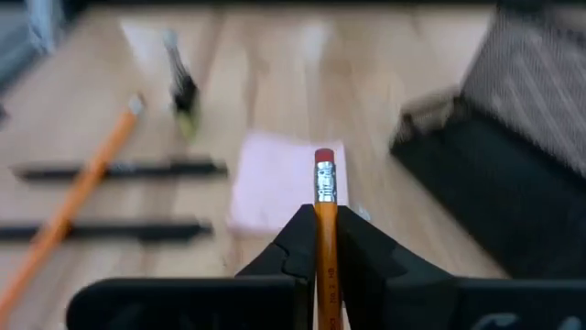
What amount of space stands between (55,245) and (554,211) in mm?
290

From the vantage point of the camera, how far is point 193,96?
232 millimetres

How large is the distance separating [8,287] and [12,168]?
0.097 metres

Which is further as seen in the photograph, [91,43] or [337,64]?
[91,43]

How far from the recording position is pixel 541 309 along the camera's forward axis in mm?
35

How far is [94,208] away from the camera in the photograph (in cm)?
19.0

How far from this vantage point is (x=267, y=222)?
18.3 cm

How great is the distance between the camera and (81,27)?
35.6 cm

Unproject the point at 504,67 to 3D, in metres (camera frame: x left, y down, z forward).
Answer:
(-0.127, -0.060, 0.177)

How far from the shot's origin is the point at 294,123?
245 millimetres

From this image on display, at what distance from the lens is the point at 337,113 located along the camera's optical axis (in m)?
0.255

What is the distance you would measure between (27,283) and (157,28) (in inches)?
11.93

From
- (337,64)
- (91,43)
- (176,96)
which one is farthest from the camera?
(91,43)

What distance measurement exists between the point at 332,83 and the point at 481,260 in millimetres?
188

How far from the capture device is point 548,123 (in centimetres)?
16.8

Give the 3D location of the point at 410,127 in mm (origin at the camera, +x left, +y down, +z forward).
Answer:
(-77, -25, 196)

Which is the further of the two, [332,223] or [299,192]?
[299,192]

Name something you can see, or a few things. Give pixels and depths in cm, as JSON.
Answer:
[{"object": "eraser", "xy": [324, 156], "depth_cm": 10.9}]
